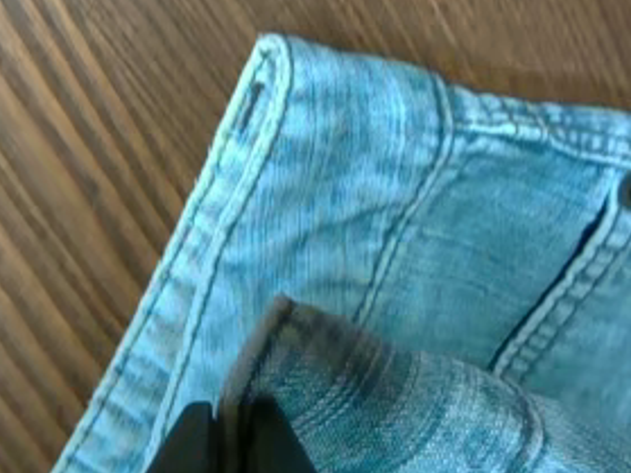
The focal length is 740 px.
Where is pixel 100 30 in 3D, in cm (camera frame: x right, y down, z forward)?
(-4.3, -4.1, 13.9)

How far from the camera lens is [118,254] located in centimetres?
16.0

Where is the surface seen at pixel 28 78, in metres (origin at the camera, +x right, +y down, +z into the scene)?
(-0.057, -0.031, 0.139)

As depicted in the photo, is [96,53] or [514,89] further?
[514,89]

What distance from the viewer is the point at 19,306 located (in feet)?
0.521

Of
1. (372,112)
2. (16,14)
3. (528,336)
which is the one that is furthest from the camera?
(528,336)

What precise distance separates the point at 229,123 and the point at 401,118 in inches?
1.44

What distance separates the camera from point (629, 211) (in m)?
0.185

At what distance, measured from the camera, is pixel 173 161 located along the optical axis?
6.08 inches

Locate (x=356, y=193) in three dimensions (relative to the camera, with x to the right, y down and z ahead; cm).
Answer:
(0.9, -1.0, 16.3)

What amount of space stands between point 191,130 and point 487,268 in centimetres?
8.0

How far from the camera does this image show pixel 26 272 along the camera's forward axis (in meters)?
0.156

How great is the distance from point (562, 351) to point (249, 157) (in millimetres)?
101

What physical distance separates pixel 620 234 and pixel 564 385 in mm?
44

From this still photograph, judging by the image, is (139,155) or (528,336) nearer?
(139,155)

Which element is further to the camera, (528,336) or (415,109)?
(528,336)

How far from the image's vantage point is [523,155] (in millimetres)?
171

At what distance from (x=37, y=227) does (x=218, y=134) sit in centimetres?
4.4

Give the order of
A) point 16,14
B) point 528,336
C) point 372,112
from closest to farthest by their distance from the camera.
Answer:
point 16,14
point 372,112
point 528,336

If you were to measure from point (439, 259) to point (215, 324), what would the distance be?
0.055m

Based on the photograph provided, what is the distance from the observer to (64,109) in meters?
0.144

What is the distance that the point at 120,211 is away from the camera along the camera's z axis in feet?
0.512

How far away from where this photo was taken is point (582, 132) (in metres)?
0.175
